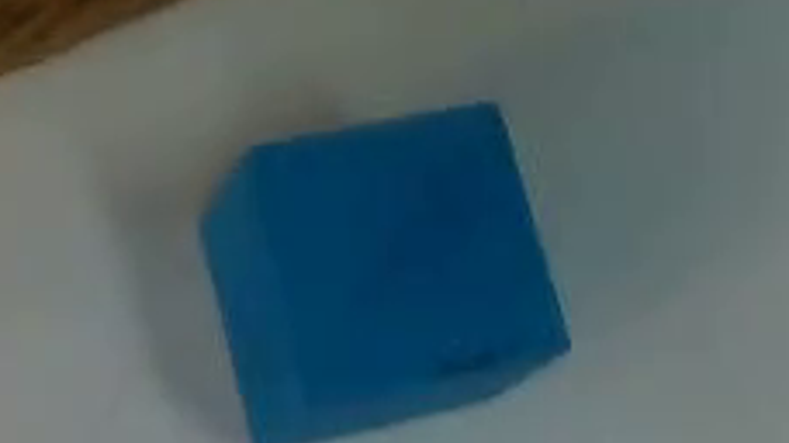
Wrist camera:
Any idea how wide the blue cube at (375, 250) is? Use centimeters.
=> 6.1
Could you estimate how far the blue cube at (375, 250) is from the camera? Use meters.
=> 0.370
